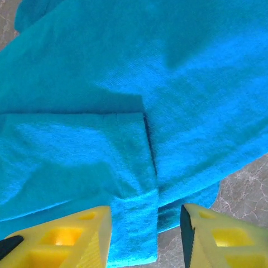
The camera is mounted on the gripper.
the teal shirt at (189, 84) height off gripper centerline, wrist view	5.0 centimeters up
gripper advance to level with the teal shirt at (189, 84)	2.6 centimeters
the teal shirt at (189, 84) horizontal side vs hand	right
